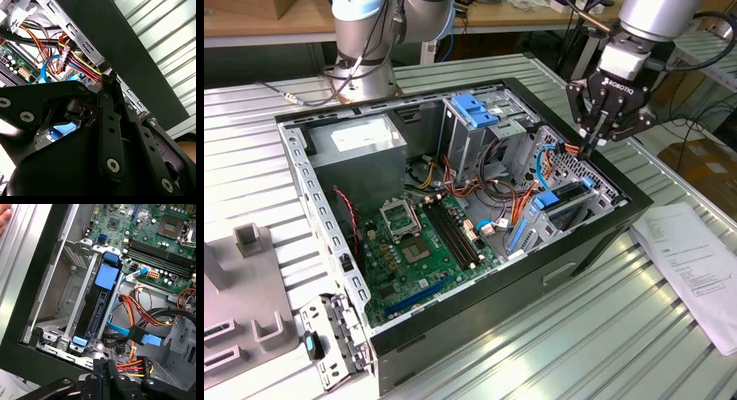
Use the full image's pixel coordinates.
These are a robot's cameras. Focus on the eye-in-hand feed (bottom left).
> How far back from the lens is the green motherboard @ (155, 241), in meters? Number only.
0.335
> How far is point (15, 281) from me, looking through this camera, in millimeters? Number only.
365
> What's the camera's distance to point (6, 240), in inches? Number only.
14.5
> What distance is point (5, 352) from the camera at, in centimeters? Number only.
18.2
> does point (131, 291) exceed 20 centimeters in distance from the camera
yes
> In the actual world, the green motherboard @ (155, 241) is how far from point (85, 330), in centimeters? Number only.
25.0
